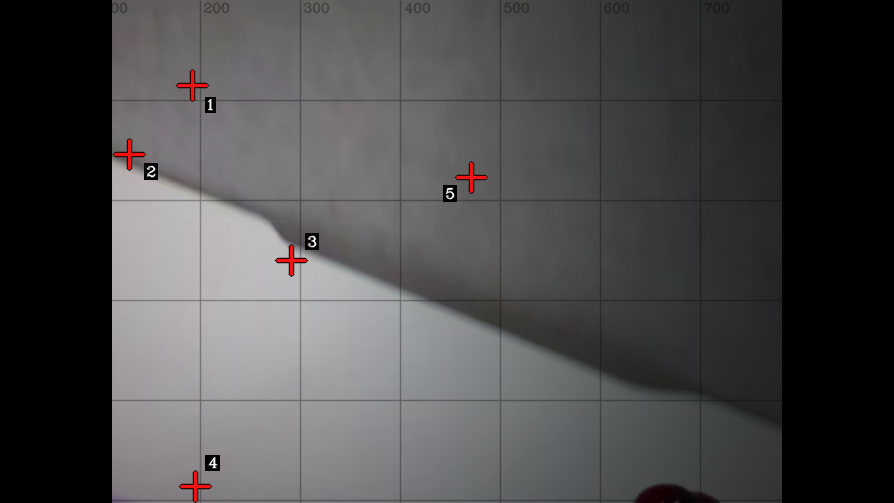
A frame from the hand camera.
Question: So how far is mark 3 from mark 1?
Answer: Around 19.3 centimeters, point to point.

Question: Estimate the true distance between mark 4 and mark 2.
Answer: Around 45.6 centimeters.

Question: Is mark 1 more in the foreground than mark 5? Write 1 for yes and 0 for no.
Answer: 0

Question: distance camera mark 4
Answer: Roughly 40.6 centimeters.

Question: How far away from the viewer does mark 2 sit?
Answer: Somewhere near 75.7 centimeters.

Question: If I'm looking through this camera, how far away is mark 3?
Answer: Estimated at 63.0 centimeters.

